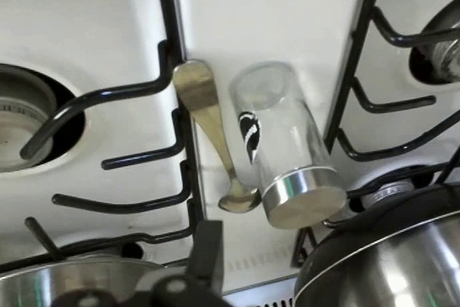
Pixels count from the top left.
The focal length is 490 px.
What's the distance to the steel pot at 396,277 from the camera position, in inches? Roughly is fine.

Estimated at 15 inches.

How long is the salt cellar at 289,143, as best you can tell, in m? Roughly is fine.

around 0.10 metres

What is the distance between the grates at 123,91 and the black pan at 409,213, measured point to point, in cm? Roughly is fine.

Best guess: 26 centimetres.

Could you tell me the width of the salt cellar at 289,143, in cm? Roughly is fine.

Maybe 4 centimetres.

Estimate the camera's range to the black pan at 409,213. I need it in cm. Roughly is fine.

I'd estimate 41 centimetres.

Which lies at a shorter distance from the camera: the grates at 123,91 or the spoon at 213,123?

The grates is in front.

